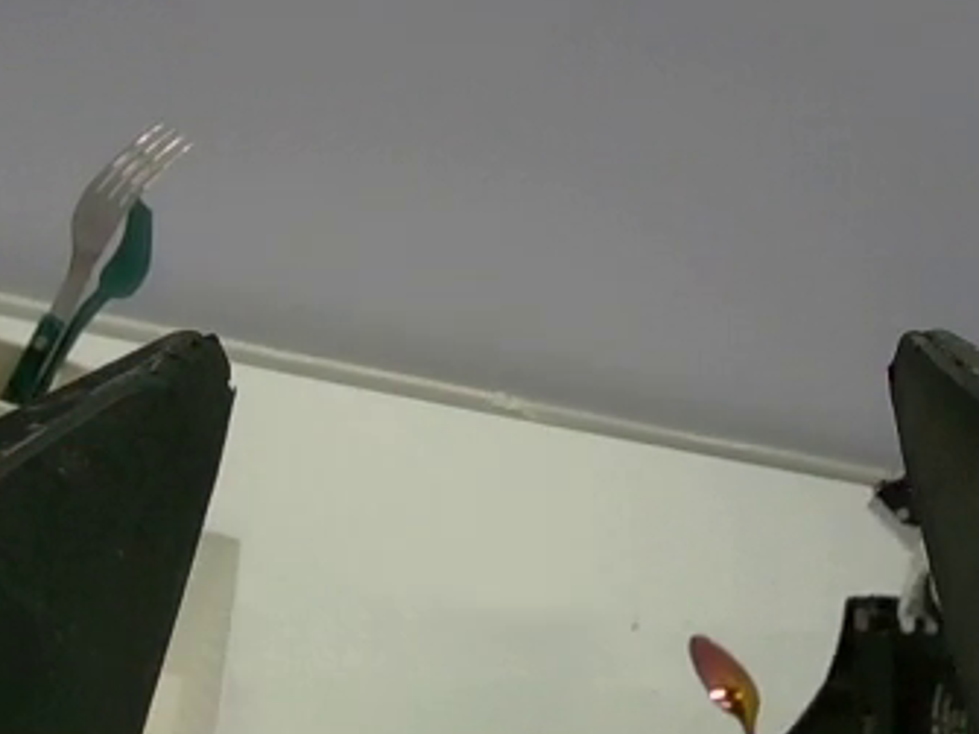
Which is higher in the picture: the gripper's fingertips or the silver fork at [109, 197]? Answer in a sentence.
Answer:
The silver fork at [109, 197] is higher in the picture.
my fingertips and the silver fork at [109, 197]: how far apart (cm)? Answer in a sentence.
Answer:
The Euclidean distance from the gripper fingertips to the silver fork at [109, 197] is 39.8 centimetres.
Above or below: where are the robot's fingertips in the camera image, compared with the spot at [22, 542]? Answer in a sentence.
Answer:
The robot's fingertips appear above the spot at [22, 542] in the camera image.
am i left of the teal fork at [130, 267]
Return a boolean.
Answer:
False
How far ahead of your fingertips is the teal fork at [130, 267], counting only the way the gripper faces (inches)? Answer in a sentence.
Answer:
Depth-wise, along the approach, the teal fork at [130, 267] lies in front of the fingers by 8.7 inches.
